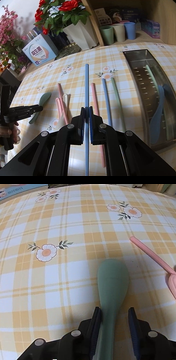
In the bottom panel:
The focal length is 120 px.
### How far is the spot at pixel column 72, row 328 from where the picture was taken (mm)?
121 millimetres.

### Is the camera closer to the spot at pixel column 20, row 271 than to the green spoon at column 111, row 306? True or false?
False.

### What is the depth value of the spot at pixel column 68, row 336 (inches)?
3.0 inches.

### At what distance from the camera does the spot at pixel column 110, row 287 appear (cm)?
12.7 centimetres.

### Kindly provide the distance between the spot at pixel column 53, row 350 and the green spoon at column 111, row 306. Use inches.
2.8 inches.

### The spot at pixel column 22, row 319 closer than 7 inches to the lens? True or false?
True.

